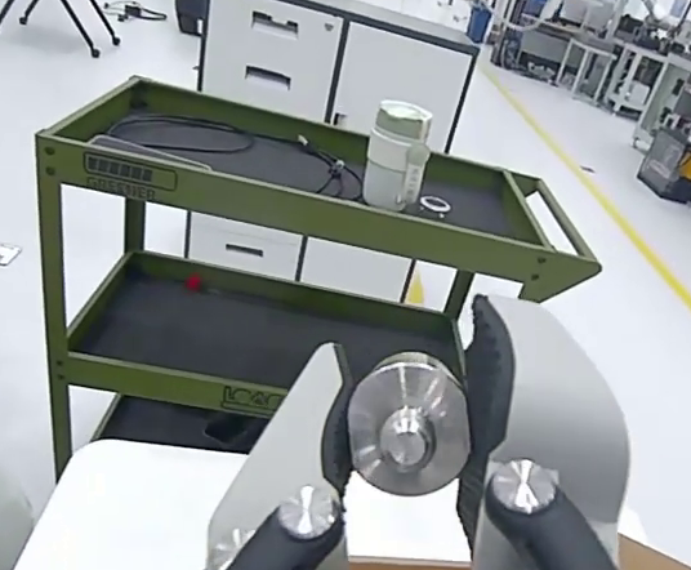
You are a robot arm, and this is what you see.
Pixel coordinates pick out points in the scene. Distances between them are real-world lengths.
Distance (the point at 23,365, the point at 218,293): 63.3 centimetres
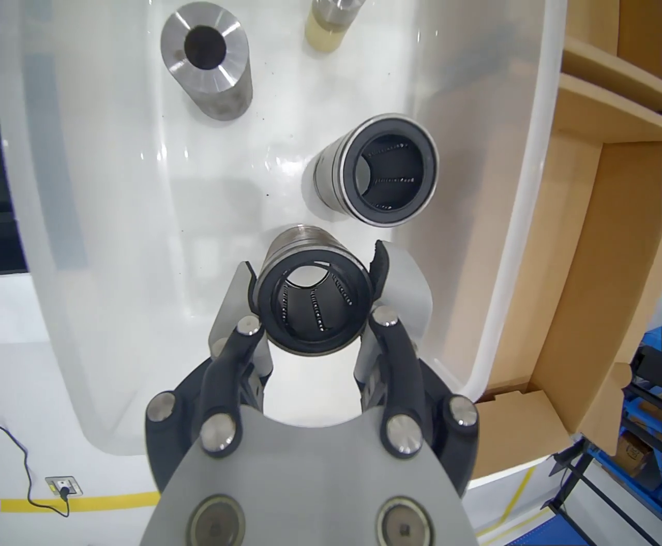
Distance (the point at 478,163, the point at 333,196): 7.5 centimetres
